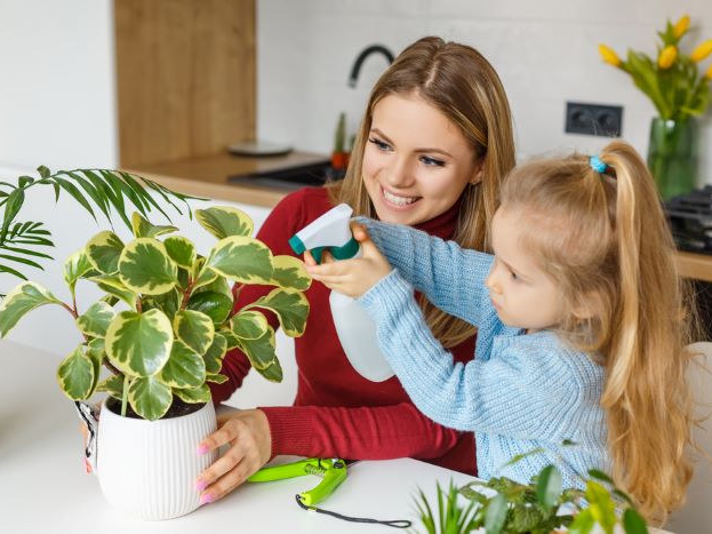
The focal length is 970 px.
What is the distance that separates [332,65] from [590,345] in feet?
6.43

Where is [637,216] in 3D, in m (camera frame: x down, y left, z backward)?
(-0.06, -0.32, -1.11)

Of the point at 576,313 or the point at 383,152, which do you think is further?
the point at 383,152

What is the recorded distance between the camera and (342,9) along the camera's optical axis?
287cm

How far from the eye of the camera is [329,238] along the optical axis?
111 centimetres

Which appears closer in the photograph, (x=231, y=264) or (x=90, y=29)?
(x=231, y=264)

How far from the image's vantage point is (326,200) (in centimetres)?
161

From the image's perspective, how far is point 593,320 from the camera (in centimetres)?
117

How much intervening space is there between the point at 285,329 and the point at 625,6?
5.50 ft

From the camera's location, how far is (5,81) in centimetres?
287

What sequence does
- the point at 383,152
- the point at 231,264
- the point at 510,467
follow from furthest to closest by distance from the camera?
1. the point at 383,152
2. the point at 510,467
3. the point at 231,264

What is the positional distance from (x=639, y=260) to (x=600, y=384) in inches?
6.1

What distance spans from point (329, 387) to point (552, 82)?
1325 millimetres

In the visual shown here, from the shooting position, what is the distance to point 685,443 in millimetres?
1242

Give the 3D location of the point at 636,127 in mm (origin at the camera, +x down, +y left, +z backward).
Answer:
(-354, -711, -2459)

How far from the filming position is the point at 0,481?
1.11 meters

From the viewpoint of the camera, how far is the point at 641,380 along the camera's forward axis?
1.14m

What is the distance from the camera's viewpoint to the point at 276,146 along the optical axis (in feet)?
9.81

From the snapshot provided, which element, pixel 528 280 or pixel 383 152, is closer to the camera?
pixel 528 280

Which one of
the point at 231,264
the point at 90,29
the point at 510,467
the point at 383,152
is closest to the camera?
the point at 231,264

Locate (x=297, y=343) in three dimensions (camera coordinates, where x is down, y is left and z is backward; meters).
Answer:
(0.13, 0.10, -1.59)

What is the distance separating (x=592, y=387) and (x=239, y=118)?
6.93ft

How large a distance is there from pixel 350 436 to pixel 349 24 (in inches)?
74.5
